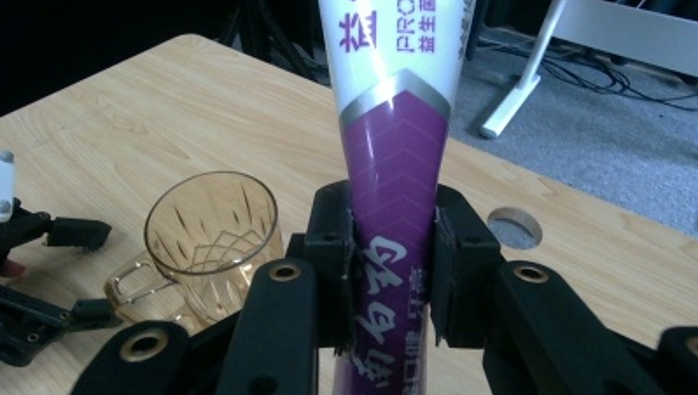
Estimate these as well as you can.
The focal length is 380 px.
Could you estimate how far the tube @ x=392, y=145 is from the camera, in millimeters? 82
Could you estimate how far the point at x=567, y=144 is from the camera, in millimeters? 1349
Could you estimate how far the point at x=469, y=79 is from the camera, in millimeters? 1630
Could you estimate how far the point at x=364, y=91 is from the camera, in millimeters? 81
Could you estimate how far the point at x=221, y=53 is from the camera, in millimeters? 557
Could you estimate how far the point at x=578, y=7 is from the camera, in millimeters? 1283
